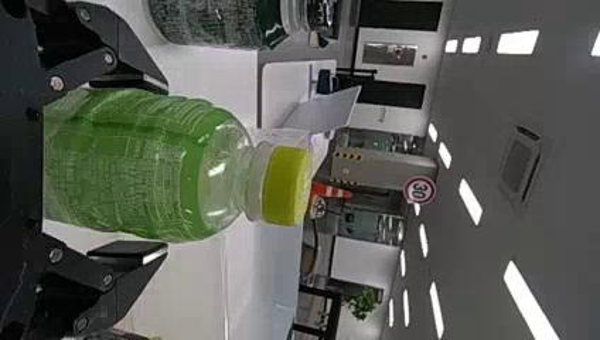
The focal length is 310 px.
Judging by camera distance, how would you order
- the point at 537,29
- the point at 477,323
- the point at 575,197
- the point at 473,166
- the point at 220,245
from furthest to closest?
1. the point at 473,166
2. the point at 477,323
3. the point at 537,29
4. the point at 575,197
5. the point at 220,245

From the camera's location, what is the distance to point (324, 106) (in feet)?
3.279

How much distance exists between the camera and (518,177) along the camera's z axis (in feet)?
11.833

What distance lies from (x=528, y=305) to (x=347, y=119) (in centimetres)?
354.3

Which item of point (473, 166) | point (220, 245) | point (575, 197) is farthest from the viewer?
point (473, 166)

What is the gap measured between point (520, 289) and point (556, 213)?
973mm

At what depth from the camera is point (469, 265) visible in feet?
15.542

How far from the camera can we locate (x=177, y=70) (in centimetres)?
27.0

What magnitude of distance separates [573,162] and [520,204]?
3.067 ft

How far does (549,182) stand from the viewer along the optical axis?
304.0cm

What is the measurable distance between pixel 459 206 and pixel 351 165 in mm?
2987

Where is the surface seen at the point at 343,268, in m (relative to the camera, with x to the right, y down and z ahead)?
(1.411, 3.285, 10.088)

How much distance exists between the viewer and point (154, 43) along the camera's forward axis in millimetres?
238

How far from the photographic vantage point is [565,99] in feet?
9.643

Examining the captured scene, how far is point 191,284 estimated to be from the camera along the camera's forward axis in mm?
222

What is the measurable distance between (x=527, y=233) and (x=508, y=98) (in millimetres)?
1859

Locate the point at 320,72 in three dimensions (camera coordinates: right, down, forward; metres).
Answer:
(0.093, -0.441, 1.407)

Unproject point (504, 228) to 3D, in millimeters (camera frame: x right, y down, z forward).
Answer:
(2570, 755, 3824)

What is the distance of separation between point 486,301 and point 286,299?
4.598 m

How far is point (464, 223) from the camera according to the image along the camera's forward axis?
16.770 ft

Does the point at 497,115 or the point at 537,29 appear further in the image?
the point at 497,115

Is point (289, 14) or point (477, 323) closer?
point (289, 14)

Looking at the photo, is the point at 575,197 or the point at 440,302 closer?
the point at 575,197
